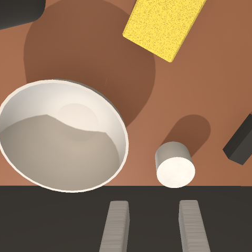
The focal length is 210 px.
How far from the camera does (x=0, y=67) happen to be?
0.268 meters

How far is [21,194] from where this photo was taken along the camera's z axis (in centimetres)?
69.8

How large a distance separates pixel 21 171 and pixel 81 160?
7.0 cm

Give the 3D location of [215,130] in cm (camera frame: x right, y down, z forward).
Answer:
(12.5, 0.6, 28.3)

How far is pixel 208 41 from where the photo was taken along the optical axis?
0.770 ft

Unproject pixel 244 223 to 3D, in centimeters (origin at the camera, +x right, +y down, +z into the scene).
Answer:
(33.1, 27.0, 55.2)

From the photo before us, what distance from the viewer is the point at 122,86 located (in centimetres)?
26.7

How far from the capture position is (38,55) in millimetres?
259

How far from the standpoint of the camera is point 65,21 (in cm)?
24.0

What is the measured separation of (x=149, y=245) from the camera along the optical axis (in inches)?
20.28

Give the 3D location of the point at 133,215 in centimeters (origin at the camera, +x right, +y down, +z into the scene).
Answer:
(2.4, 25.2, 60.2)

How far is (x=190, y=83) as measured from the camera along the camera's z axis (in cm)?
25.8

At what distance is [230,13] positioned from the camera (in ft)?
0.723
